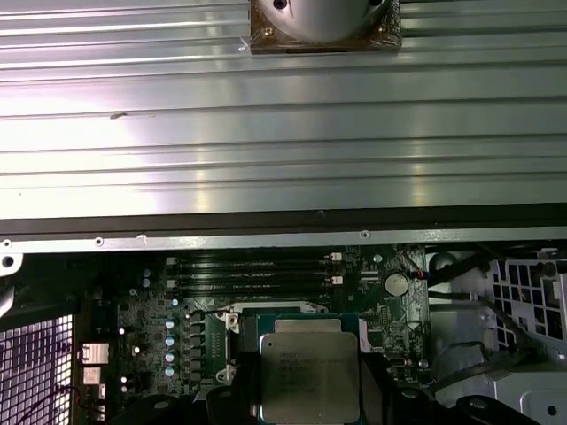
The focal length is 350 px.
1. depth of the point at (378,400)
Tell me briefly.
Approximately 4.7 in.
2. How far does the point at (413,365) lie from the point of view of this shot? Tell me briefly.
Estimated at 12.2 in.
3. what depth is the table @ (265,132) at
Tell me briefly.
Approximately 14.4 in.
4. Need depth of the point at (209,393) from the camera. Tell me briefly.
It's 4.3 in away.
